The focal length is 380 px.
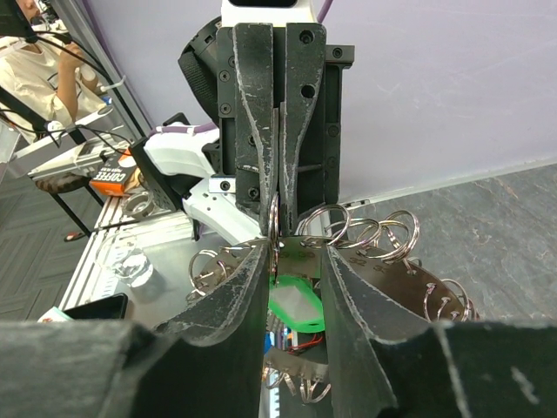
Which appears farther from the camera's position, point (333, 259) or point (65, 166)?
point (65, 166)

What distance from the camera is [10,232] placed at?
2.656 metres

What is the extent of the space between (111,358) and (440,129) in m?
0.788

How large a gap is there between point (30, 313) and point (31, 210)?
1057 millimetres

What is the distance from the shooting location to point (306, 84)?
0.622 feet

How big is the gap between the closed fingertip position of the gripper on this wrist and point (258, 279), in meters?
0.043

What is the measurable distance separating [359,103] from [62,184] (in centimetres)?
127.4

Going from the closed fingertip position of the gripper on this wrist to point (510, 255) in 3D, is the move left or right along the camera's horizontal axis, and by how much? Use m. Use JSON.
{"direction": "right", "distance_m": 0.379}

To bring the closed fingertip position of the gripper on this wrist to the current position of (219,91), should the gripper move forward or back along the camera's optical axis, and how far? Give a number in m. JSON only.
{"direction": "forward", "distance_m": 0.067}

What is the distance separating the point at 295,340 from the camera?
23.50 inches

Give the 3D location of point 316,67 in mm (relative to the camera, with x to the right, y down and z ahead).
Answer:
(20, -73, 192)

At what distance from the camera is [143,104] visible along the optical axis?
685mm

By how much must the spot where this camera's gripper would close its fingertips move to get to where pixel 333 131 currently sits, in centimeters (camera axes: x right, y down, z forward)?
(2.6, -6.3, 6.7)

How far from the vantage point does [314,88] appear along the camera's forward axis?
0.621 feet

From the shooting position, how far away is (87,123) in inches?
26.18

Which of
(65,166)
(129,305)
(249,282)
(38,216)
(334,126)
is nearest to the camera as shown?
(249,282)

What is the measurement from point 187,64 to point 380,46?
437 mm

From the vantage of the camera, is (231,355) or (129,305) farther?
(129,305)

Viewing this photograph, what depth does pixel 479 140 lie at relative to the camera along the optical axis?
0.740 m

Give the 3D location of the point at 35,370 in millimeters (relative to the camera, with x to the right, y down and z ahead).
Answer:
(-20, 14, 33)

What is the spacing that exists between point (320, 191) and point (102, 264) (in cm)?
79.0

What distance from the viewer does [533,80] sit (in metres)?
0.653

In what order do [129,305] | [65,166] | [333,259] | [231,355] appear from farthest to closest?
1. [65,166]
2. [129,305]
3. [333,259]
4. [231,355]

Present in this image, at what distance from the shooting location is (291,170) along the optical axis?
16.0cm

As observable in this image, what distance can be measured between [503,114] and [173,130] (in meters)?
0.617

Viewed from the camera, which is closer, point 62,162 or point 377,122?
point 377,122

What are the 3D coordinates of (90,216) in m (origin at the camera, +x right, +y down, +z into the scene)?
(-1.170, 0.046, 2.411)
